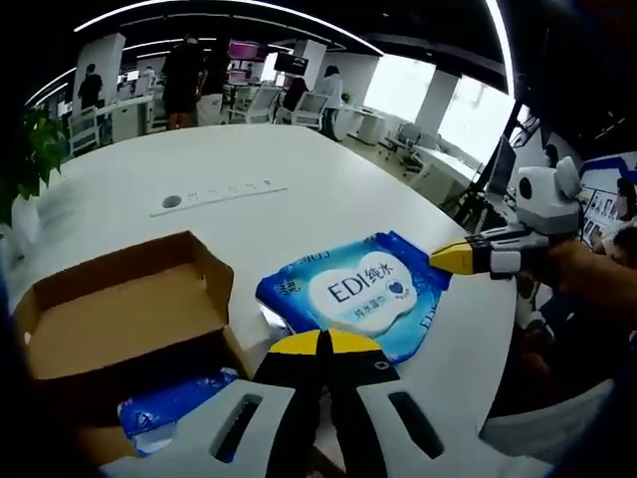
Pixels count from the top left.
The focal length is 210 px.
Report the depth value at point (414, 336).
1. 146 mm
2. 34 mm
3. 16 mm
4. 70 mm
1
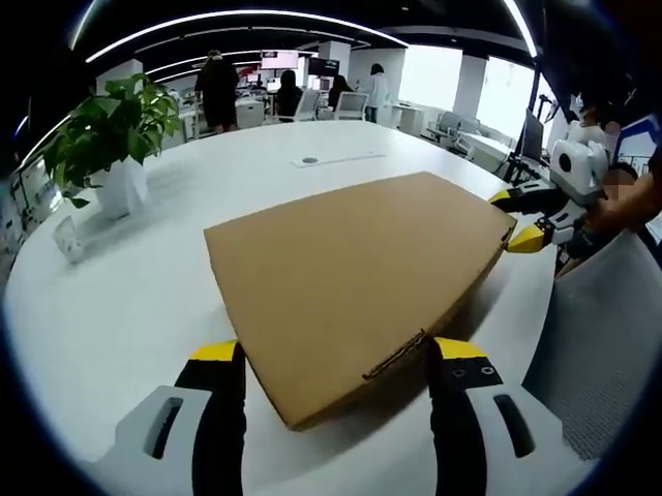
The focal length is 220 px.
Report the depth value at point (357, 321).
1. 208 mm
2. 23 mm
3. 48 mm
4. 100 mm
4
